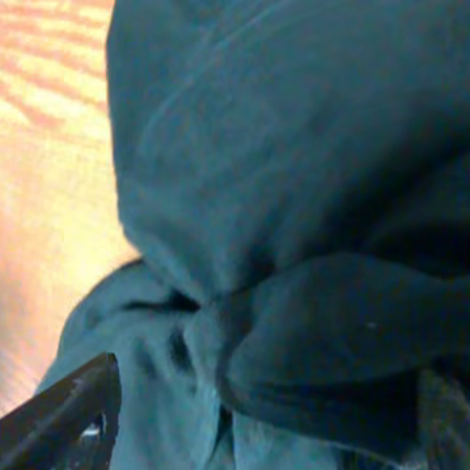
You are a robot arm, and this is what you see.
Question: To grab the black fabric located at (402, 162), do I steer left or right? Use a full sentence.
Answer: With the gripper as reference, the black fabric located at (402, 162) sits to the right.

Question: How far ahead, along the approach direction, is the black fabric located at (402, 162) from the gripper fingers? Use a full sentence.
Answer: The along-axis distance from the fingertips to the black fabric located at (402, 162) works out to 4.1cm.

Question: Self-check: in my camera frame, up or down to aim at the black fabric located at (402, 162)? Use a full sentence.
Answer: Pointing the TCP at the black fabric located at (402, 162) means moving it in the image up.

